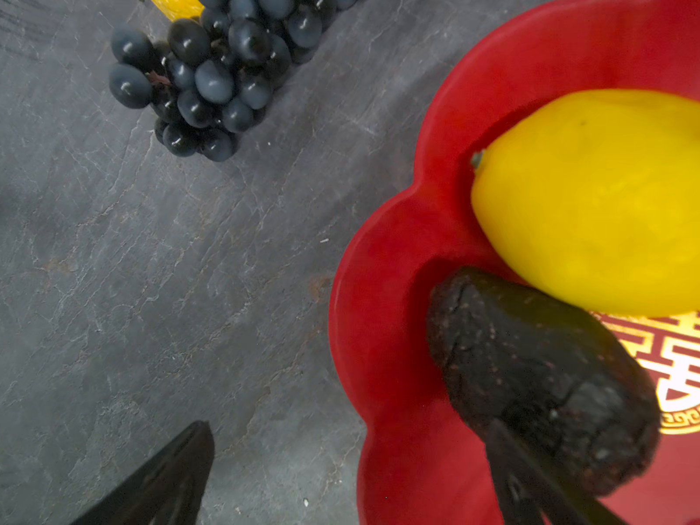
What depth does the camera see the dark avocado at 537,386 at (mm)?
88 mm.
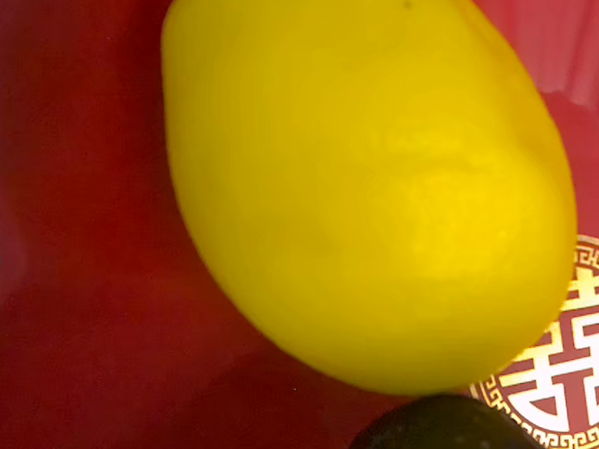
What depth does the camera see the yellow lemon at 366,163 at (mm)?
73 mm.
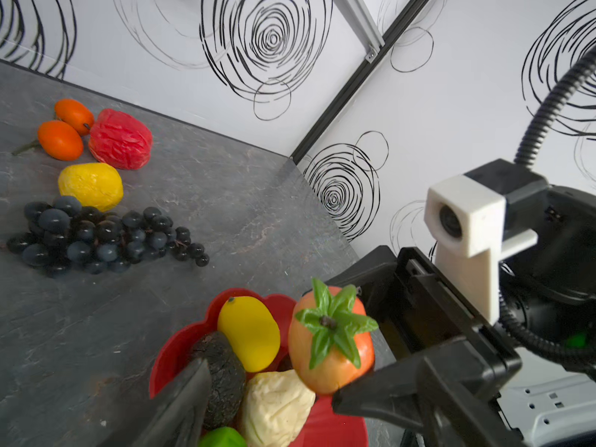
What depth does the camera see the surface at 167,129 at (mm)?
522 mm.
